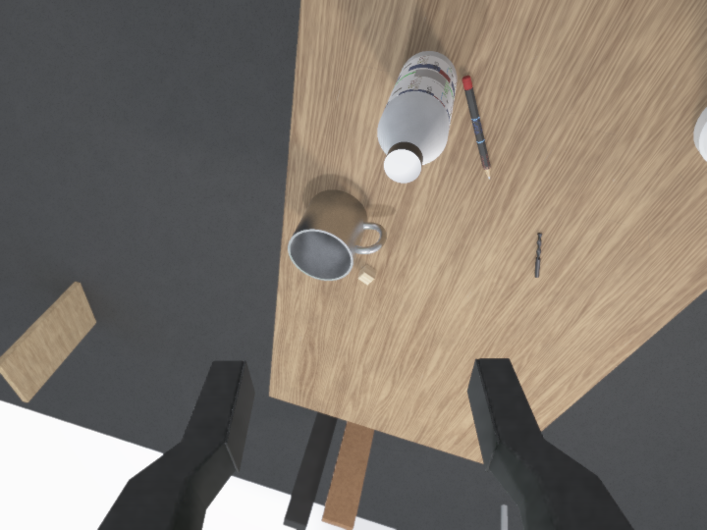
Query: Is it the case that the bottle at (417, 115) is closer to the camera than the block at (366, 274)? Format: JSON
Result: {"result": true}
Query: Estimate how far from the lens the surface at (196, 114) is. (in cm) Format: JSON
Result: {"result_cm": 159.7}
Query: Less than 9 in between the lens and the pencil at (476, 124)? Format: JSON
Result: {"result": false}
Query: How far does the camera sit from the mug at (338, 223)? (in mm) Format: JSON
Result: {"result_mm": 555}
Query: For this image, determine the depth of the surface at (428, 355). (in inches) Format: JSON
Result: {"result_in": 31.8}
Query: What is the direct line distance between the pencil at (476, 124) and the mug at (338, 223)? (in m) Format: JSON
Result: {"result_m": 0.202}
